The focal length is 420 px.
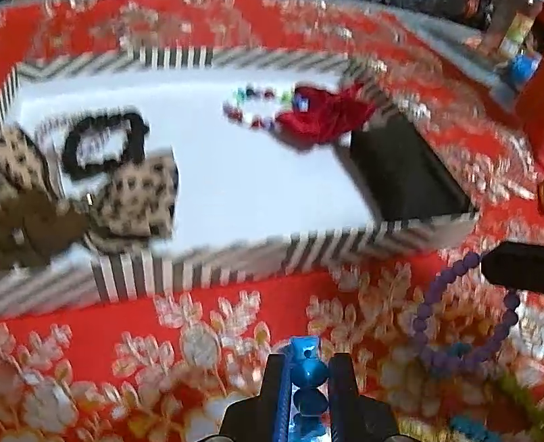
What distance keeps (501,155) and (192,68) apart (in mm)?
340

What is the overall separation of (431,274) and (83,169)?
0.827 feet

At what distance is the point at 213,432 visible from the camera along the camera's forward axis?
178 millimetres

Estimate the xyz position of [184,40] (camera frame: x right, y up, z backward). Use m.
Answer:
(-0.105, 0.213, -0.451)

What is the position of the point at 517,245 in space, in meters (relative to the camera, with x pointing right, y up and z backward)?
(0.123, -0.010, -0.184)

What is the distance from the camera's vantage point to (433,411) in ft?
0.660

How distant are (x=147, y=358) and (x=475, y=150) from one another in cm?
38.0

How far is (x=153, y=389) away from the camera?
0.186 m

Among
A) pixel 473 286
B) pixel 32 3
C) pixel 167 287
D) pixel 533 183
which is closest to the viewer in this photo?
pixel 167 287

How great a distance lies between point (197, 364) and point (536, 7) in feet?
2.377

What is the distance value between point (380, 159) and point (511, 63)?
0.521 m

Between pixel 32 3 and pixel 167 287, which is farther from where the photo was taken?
pixel 32 3

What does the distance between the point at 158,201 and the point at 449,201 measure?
0.641 ft

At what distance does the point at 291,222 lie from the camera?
27.8 centimetres

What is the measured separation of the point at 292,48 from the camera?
1.583 feet

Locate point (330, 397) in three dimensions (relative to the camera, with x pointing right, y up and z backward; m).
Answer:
(0.014, -0.045, -0.098)

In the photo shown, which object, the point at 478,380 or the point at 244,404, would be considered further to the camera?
the point at 478,380

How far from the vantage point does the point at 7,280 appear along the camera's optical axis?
169mm

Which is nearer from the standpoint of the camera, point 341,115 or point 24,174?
point 24,174

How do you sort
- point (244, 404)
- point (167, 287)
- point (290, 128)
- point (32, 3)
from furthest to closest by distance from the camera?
1. point (32, 3)
2. point (290, 128)
3. point (167, 287)
4. point (244, 404)

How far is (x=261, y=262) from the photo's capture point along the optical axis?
0.226m

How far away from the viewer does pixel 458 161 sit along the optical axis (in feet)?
1.249

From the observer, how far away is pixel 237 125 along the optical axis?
1.120 ft
